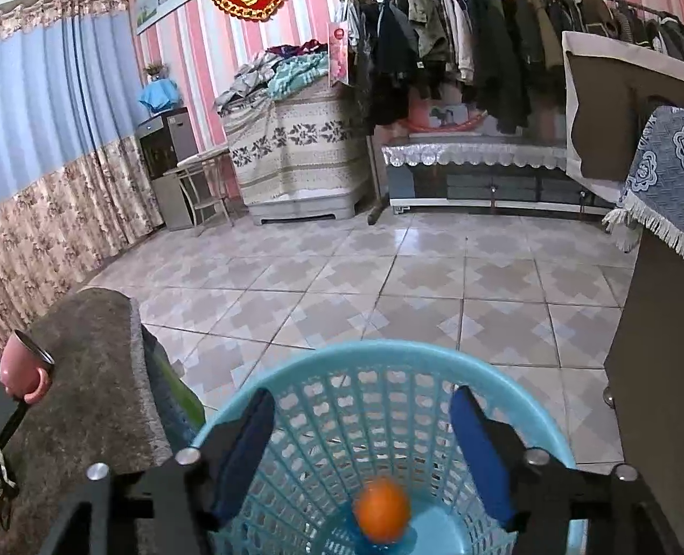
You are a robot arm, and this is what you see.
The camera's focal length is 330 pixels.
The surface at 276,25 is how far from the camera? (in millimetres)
approximately 1817 millimetres
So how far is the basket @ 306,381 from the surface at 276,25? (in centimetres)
approximately 248.5 centimetres
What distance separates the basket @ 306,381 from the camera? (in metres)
approximately 0.257 metres
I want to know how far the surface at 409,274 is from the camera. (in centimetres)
approximately 130.6 centimetres
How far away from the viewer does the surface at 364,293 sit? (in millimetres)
approximately 1252 millimetres
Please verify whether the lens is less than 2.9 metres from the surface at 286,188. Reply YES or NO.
YES
